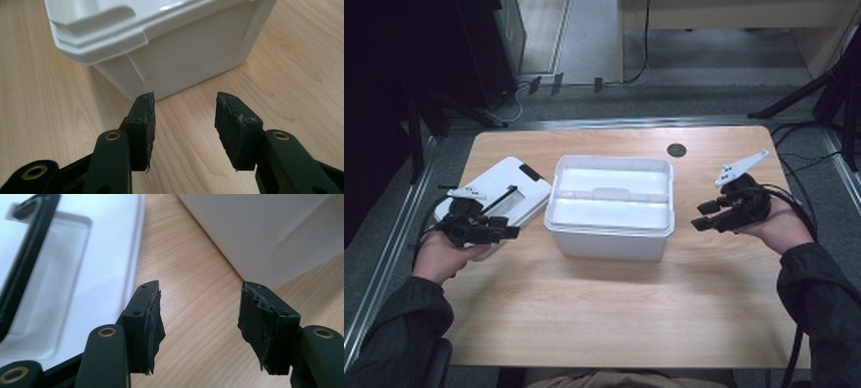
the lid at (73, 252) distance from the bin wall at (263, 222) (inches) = 6
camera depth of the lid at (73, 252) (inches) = 7
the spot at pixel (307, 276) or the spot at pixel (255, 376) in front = spot at pixel (255, 376)
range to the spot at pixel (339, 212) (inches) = 4
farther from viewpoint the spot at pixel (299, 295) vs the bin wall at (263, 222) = spot at pixel (299, 295)
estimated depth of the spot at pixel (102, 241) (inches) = 7
